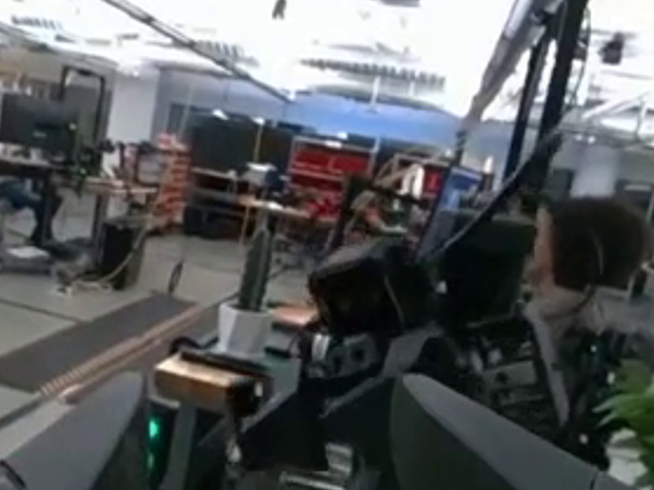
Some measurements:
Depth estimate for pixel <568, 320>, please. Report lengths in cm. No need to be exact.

around 43 centimeters

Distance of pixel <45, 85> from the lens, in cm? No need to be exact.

around 599 centimeters

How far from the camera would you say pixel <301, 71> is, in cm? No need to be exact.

around 589 centimeters

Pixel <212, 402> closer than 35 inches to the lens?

nope

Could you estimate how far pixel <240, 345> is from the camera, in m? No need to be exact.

around 2.07 meters

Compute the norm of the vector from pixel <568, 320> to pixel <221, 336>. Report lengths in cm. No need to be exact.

around 174 centimeters

